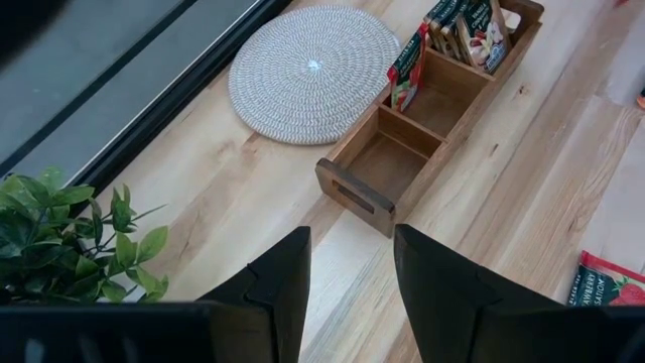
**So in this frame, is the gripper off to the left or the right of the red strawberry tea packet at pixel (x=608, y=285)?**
left

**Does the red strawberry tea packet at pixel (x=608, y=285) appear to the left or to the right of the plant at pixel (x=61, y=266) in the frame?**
right

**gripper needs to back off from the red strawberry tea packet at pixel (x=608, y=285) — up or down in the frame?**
up

